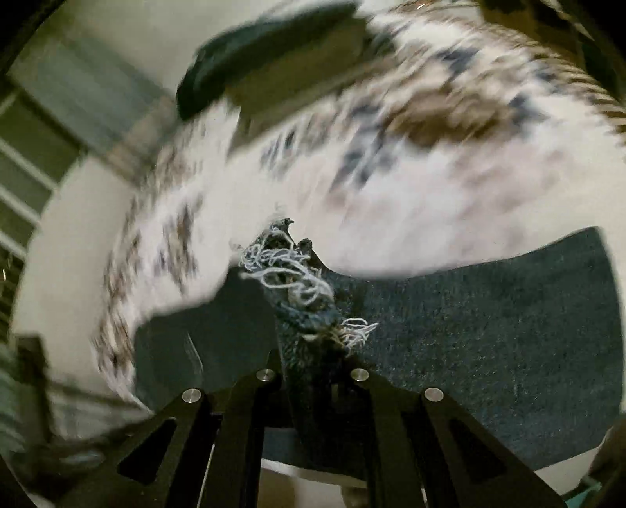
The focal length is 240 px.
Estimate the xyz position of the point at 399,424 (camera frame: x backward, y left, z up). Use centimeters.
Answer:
(-5.8, -2.6, -4.8)

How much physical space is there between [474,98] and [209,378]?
0.544 metres

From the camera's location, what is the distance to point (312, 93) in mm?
427

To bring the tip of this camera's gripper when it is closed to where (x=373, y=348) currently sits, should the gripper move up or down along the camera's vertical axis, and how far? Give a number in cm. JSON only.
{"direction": "down", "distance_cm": 3.5}

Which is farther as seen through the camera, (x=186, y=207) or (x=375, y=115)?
(x=186, y=207)

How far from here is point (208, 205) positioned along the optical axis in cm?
46.0

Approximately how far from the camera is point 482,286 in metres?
0.165

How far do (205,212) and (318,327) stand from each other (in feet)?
1.450

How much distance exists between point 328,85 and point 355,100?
0.409ft

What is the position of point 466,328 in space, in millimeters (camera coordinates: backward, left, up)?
(-160, -124, -50)

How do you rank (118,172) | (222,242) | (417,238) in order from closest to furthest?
(417,238), (222,242), (118,172)

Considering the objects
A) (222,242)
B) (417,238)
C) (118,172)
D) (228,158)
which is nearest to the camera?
(417,238)

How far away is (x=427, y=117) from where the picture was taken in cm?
25.5

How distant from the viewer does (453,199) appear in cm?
20.2

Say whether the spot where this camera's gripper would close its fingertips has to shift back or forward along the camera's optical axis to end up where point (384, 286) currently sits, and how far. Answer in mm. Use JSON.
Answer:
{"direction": "forward", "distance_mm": 84}

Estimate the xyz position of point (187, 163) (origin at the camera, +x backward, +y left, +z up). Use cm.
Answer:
(-73.2, 44.8, 36.9)

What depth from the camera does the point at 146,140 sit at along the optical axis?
1637 millimetres

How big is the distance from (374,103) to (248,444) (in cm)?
43.3

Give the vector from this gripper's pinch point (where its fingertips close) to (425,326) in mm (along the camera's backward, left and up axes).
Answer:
(-51, -92, -14)

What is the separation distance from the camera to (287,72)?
38.2cm

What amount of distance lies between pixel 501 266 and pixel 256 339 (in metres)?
0.260

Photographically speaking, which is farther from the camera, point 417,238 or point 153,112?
point 153,112

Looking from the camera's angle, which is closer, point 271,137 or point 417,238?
point 417,238

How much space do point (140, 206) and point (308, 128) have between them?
105.0 cm

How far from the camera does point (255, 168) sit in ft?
1.355

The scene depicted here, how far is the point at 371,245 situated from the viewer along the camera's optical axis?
23.6 centimetres

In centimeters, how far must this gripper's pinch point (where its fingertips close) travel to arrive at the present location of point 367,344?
9.1
